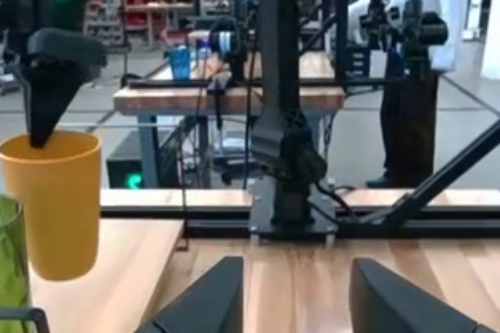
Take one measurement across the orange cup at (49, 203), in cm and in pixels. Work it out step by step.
Actual size ≈ 12.5 cm
Edge pixels: (49, 142), (49, 279)
Apparent size = 279 - 142 = 137 px
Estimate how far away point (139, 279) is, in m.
0.574
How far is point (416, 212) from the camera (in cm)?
74.1
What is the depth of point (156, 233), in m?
0.678
